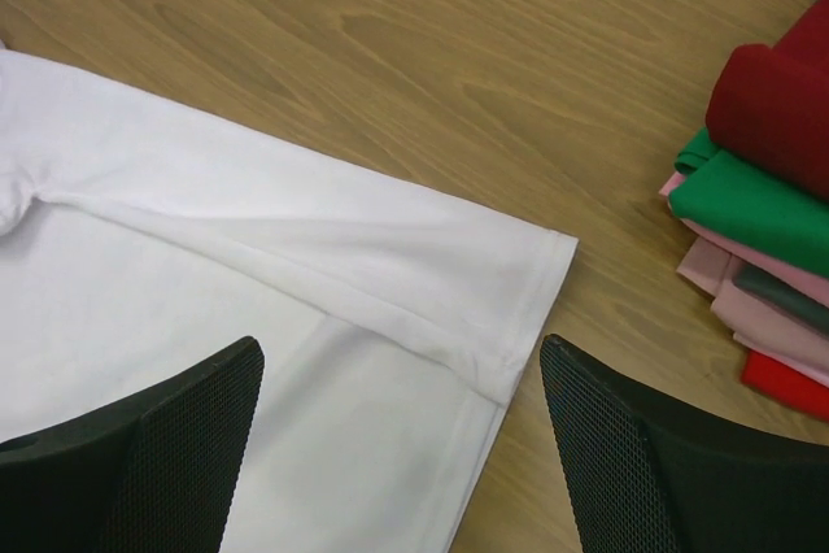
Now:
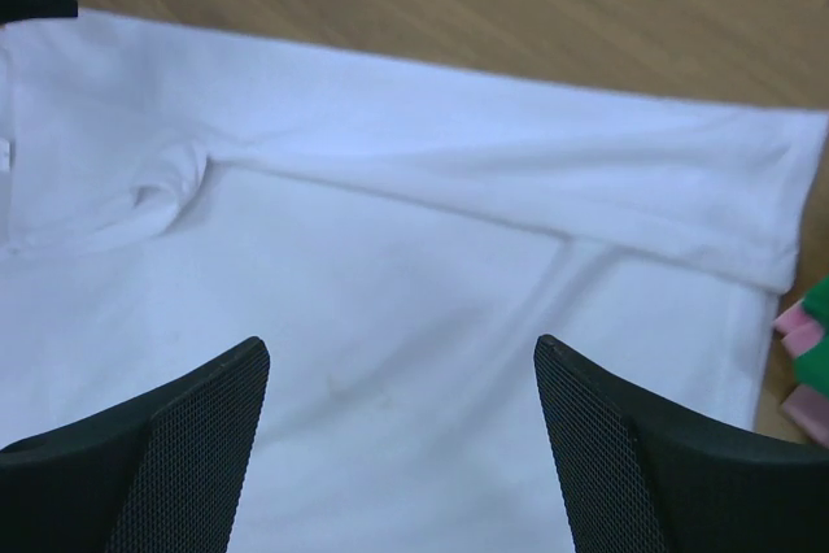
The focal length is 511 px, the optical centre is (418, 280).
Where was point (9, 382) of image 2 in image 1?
out of view
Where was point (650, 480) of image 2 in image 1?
on the gripper
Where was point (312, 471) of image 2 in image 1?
hidden
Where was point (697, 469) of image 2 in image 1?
on the gripper
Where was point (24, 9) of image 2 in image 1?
out of view
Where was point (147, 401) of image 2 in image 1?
on the gripper
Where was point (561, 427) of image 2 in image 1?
on the gripper
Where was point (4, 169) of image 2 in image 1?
out of view
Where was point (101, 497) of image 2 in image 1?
on the gripper
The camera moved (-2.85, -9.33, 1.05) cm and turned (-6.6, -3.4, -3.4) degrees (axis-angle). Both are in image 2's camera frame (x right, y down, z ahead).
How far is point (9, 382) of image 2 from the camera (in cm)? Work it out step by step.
Match in image 1: out of view, so can't triangulate
Depth by eye ≈ 36.1 cm
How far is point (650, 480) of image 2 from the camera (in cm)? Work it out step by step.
Match in image 1: it moves with the camera, so can't triangulate
Depth by eye ≈ 7.8 cm
